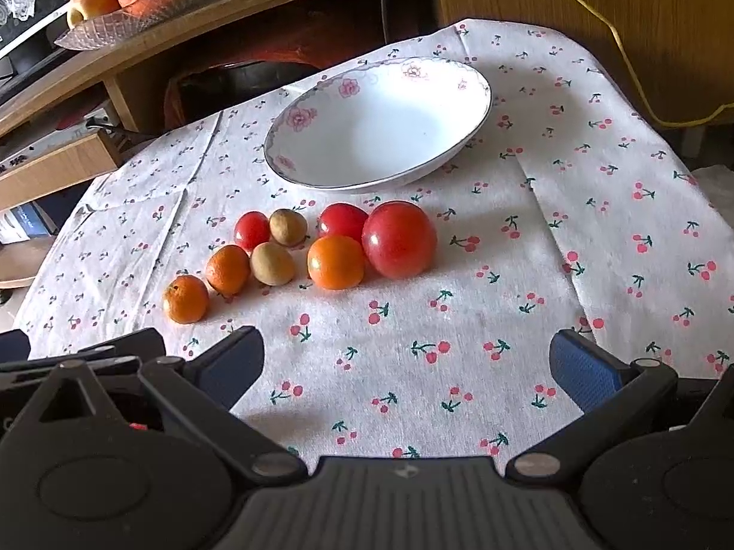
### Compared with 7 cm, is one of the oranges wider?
No.

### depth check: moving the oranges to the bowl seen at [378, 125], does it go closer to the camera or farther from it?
Farther.

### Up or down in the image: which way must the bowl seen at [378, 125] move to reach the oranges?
Down.

